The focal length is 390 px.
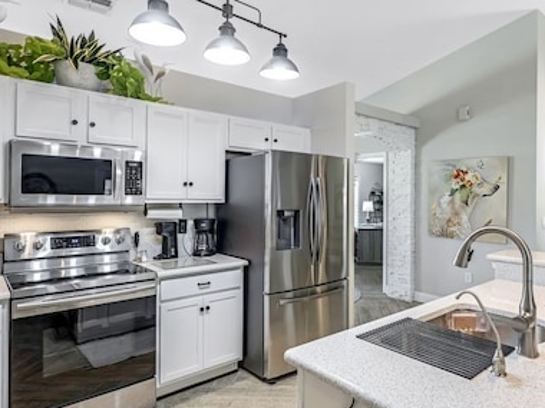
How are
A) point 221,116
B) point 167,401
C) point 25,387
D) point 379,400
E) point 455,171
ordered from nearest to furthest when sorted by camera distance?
point 379,400, point 25,387, point 167,401, point 221,116, point 455,171

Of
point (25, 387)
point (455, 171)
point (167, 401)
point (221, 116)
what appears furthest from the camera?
point (455, 171)

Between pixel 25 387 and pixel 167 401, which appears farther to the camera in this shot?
pixel 167 401

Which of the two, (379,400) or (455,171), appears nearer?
(379,400)

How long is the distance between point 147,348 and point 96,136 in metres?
1.43

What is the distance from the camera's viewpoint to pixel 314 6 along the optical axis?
11.1 ft

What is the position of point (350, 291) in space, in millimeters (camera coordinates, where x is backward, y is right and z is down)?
(-3535, 729, 798)

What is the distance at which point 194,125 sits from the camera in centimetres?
319

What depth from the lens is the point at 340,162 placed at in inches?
134

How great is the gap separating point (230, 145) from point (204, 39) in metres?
1.02

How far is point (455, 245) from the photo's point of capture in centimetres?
475

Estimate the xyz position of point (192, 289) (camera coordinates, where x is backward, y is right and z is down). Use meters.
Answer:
(-2.90, -0.55, 0.61)

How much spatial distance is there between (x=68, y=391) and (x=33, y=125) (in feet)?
5.14

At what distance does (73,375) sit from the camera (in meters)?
2.38

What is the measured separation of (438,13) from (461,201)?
7.27 ft

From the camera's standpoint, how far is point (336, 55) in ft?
13.7

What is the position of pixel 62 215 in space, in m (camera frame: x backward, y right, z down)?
(-2.92, -1.43, 0.08)

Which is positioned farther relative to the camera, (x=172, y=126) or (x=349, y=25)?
(x=349, y=25)

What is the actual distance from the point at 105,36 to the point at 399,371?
3434 mm

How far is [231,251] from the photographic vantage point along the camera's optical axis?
11.1ft

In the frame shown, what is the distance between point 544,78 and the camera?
4162 mm

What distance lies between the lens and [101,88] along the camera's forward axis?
284cm

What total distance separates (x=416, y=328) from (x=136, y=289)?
1.76m
